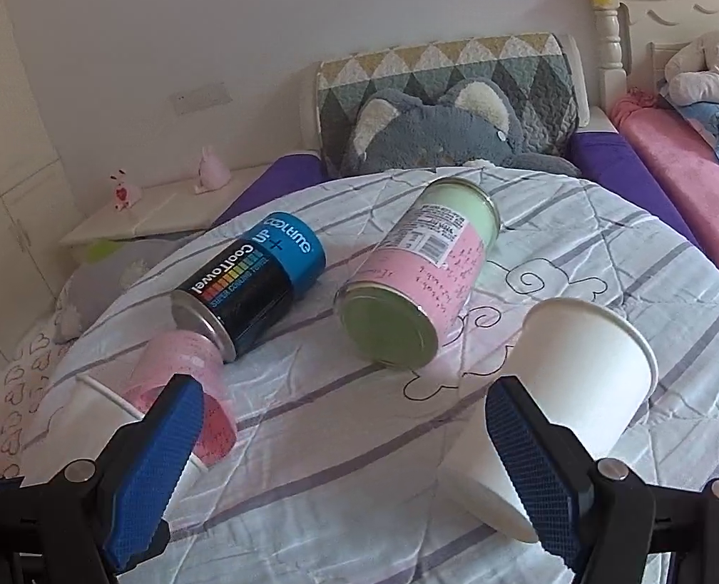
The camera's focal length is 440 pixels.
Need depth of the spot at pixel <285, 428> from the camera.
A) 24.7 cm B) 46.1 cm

A

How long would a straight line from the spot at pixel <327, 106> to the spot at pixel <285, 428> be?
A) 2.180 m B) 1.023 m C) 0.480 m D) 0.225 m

B

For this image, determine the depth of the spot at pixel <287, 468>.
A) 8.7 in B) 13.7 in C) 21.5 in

A

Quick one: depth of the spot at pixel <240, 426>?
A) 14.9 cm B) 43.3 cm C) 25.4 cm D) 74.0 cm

C

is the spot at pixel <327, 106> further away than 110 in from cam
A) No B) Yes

A

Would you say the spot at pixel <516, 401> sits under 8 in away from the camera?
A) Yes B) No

A

